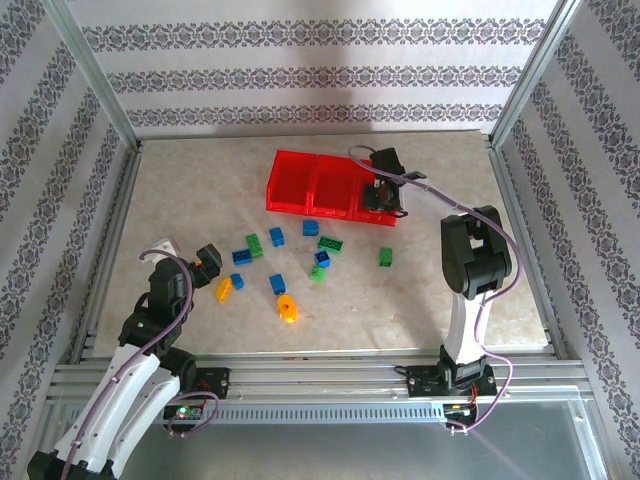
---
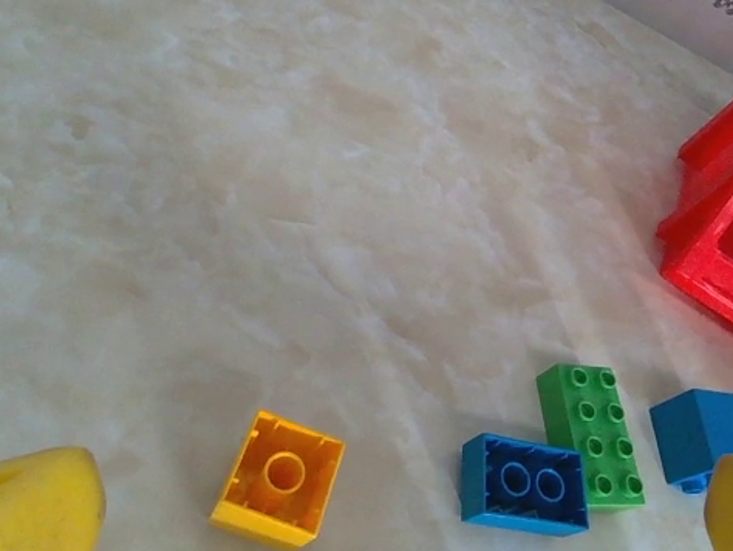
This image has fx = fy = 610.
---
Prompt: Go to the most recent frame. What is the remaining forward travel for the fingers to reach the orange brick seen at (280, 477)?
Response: 7.8 cm.

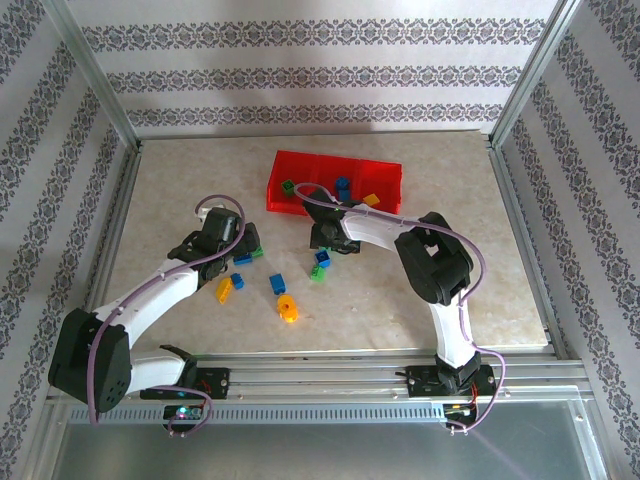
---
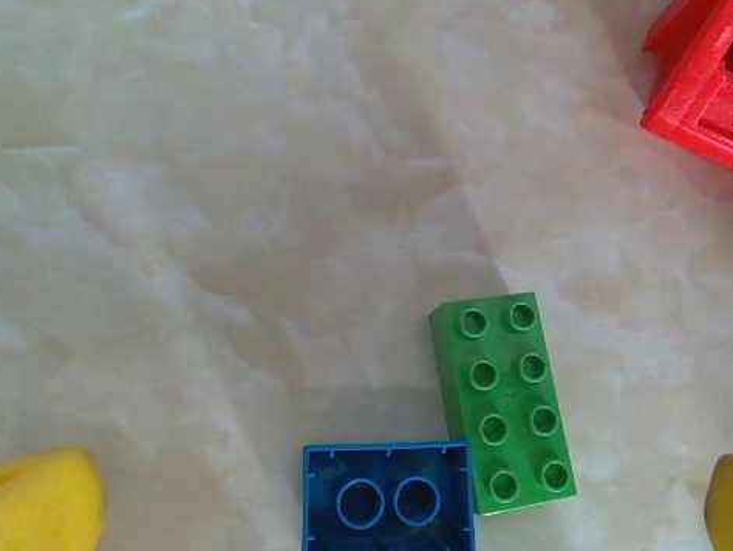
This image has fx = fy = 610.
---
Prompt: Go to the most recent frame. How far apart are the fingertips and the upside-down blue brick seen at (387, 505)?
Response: 8.4 cm.

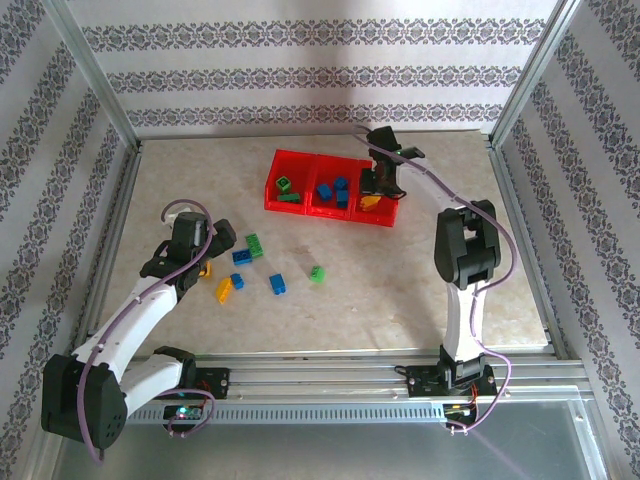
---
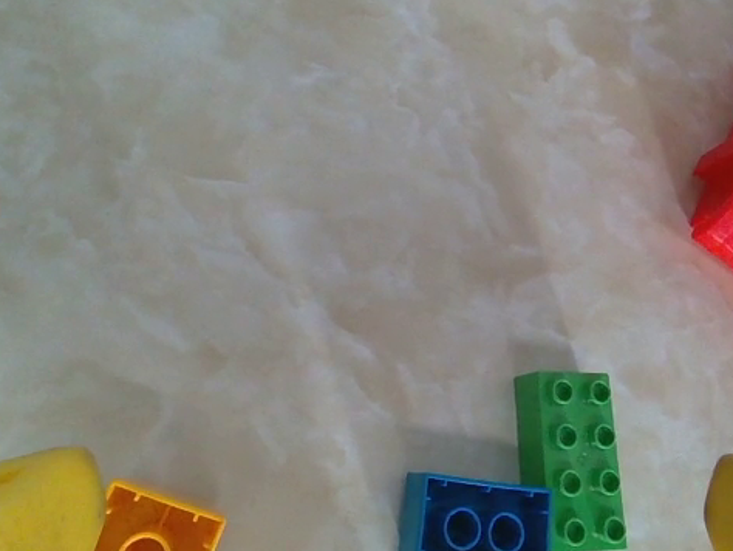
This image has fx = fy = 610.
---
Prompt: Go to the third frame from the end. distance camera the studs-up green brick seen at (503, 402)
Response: 18.3 cm.

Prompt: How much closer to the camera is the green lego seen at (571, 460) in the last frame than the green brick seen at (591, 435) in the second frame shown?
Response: 4.5 cm.

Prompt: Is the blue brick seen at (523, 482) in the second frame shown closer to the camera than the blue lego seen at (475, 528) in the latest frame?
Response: No.

